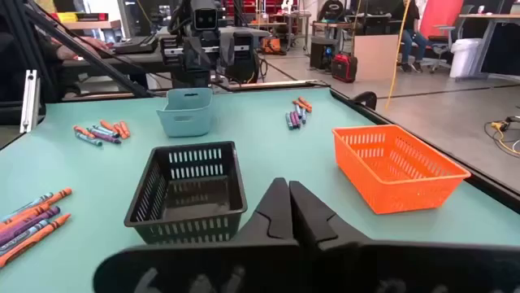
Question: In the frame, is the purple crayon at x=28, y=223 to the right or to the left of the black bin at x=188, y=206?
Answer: Left

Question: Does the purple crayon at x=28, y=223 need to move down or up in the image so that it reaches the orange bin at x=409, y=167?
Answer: Up

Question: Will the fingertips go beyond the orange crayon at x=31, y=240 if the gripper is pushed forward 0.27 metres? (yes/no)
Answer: Yes

